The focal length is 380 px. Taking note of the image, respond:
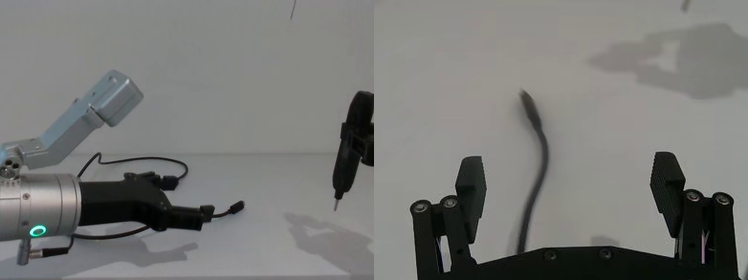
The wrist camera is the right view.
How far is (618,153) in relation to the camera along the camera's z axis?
253 millimetres

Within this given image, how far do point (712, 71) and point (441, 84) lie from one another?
0.236 meters

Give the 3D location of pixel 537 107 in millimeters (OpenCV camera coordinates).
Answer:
(-19, -26, 303)

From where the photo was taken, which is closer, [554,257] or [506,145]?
[554,257]

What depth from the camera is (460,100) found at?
0.329 metres

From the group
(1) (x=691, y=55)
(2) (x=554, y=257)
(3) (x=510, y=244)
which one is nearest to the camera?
(2) (x=554, y=257)

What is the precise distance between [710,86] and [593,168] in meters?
0.110

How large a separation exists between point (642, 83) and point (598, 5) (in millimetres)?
142

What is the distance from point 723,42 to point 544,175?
0.612 ft

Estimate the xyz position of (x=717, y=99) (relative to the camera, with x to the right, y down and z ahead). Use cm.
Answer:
(11.1, -2.8, 26.7)

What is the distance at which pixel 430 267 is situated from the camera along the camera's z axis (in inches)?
4.77

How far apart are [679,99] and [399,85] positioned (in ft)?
0.853

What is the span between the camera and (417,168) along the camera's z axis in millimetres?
283

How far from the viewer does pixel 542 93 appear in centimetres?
31.4

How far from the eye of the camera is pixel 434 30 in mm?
429

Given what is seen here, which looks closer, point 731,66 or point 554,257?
point 554,257

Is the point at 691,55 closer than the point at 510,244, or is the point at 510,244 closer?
the point at 510,244

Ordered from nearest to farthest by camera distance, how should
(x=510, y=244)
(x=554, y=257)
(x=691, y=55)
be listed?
1. (x=554, y=257)
2. (x=510, y=244)
3. (x=691, y=55)

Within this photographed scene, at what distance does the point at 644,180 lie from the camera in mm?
234

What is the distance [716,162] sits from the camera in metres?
0.231

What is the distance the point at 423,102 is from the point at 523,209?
162 mm

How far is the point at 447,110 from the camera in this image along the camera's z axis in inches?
12.74

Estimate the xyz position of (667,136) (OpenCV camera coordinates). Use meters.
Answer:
(0.071, -0.002, 0.254)
